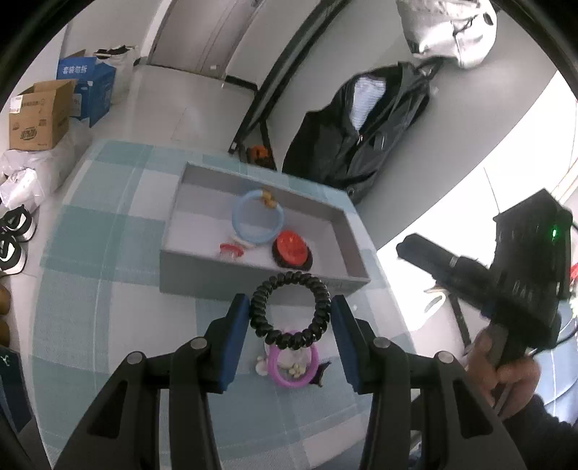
Input: What distance is the surface at <200, 68> from the camera at (metres)? Digits only.
Output: 1.534
Input: What distance is the grey tray at <253, 276> from the camera at (metres)? Digits only.
Output: 0.155
Input: What distance is the checked cloth at <108, 289> from the camera at (metres)? Digits only.
Output: 0.131
Input: What distance is the surface at <359, 426> from the camera at (metres)? Digits only.
Output: 0.163
Input: What distance is the surface at <331, 280> from the camera at (metres)? Digits only.
Output: 0.180
Input: What distance is the surface at <267, 58> from the camera at (metres)? Digits only.
Output: 1.598
Input: Tell me how far into the scene the surface at <139, 301> sits, measured from the camera. Measure in metres. Digits only.
Output: 0.142
